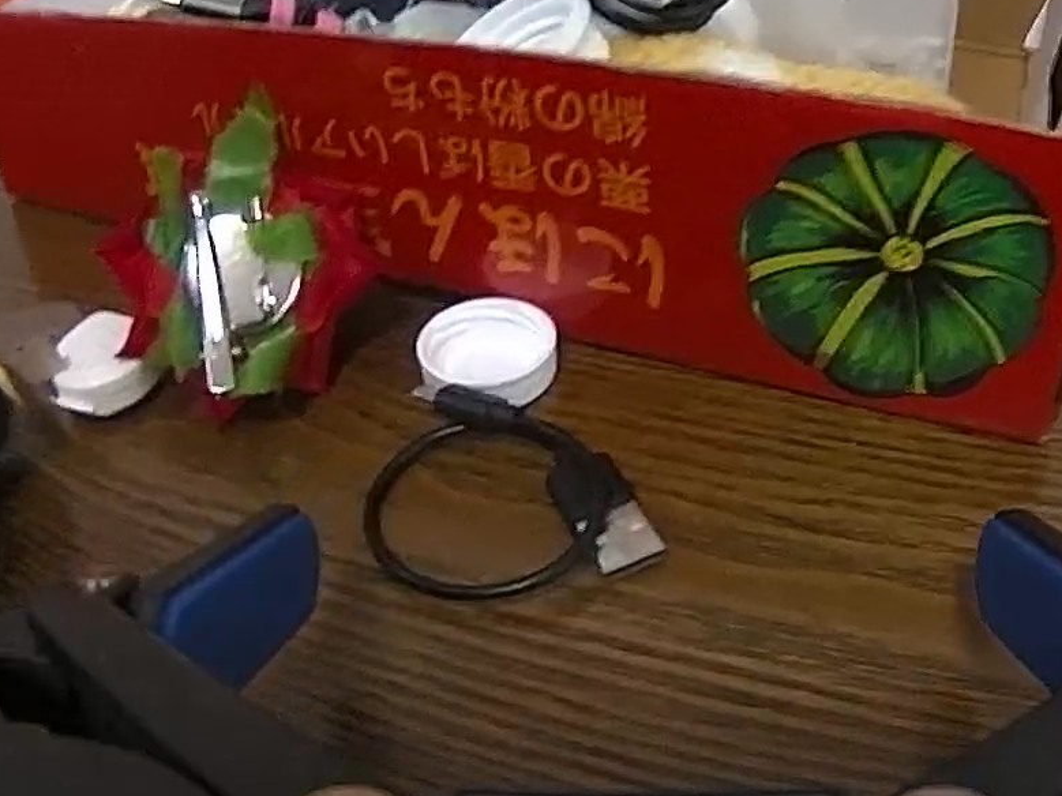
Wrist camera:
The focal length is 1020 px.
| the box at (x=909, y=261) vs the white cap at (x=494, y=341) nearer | box |
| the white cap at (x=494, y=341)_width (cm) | 3 |
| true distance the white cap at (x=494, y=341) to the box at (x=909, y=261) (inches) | 4 |
